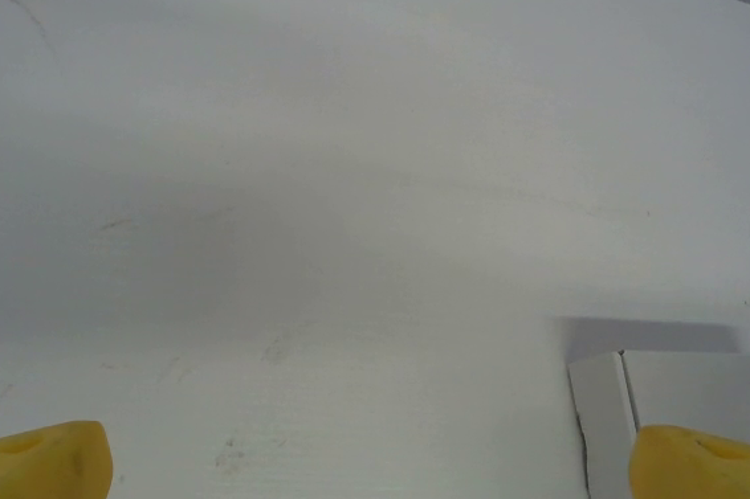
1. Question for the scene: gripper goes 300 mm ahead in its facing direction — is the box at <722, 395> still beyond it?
no
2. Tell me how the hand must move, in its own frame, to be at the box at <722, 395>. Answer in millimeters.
right 191 mm, then down 117 mm, then forward 150 mm
